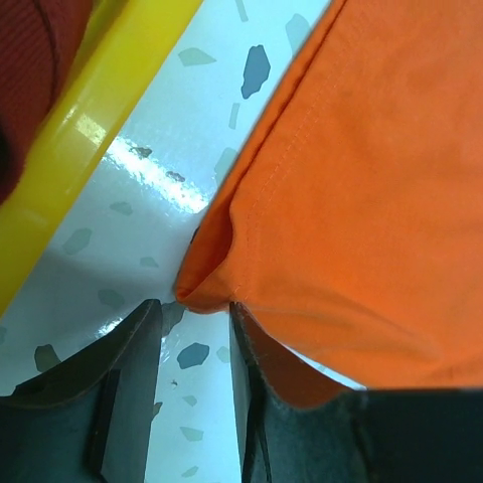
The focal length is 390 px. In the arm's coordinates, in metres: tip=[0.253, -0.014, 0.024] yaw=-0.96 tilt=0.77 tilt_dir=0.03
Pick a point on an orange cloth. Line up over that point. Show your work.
Orange cloth: at (366, 225)
Going straight down, the gripper lands at: (176, 296)
Gap right in the image ≈ 0.111 m
Gap up in the image ≈ 0.020 m
Image right, in the arm's axes = (cos(yaw), sin(yaw)) = (cos(-0.96), sin(-0.96)) = (0.574, -0.819)
Image up, in the arm's axes = (-sin(yaw), cos(yaw)) = (0.819, 0.574)
Move = gap right × image right + gap up × image up = 0.111 × (0.574, -0.819) + 0.020 × (0.819, 0.574) = (0.080, -0.079) m
New position = tip + move = (0.253, -0.014) + (0.080, -0.079) = (0.333, -0.093) m
Distance to move = √(0.080² + (-0.079)²) = 0.112 m
Lined up already (within 0.02 m)? 0.112 ≥ 0.02, so no
